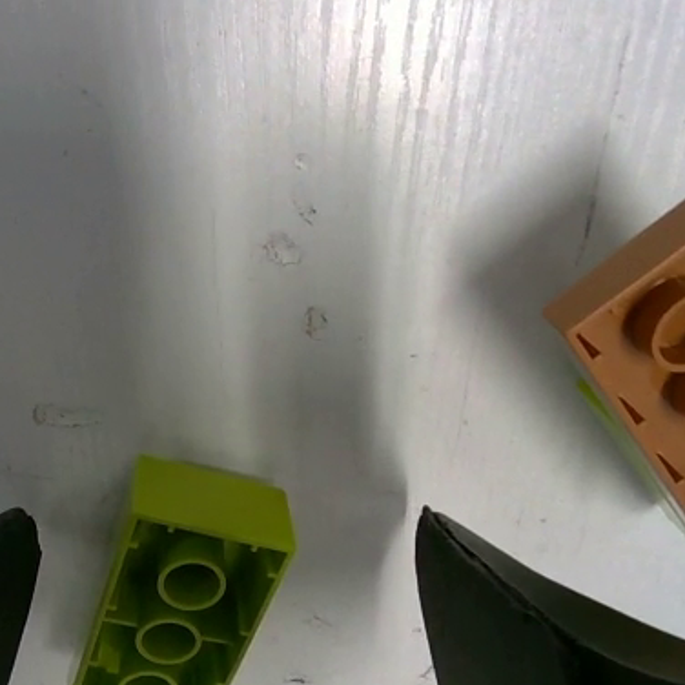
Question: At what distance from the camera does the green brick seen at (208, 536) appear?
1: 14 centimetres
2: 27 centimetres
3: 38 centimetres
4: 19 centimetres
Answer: 1

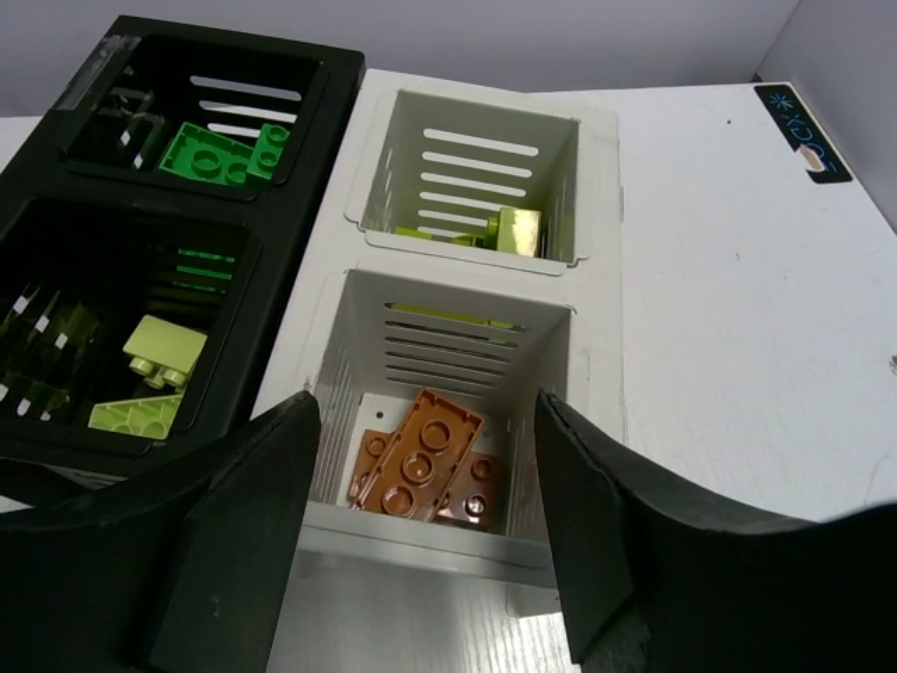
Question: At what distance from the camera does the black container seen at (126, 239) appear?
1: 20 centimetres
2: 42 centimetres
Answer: 1

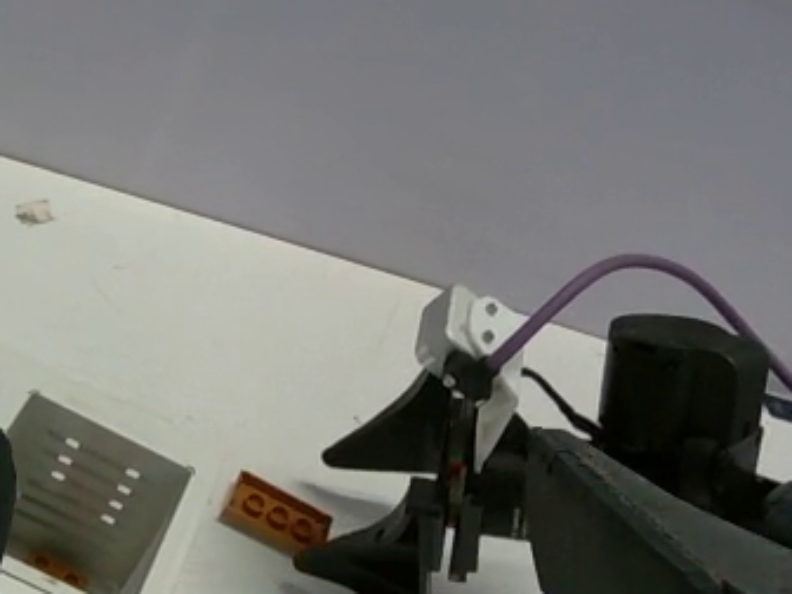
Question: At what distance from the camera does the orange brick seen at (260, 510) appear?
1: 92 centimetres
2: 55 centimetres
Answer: 2

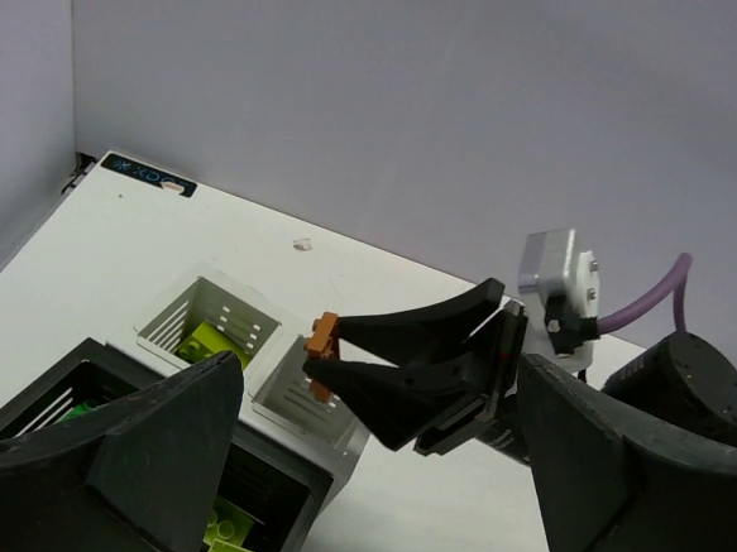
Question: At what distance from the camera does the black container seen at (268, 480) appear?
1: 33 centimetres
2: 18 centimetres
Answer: 1

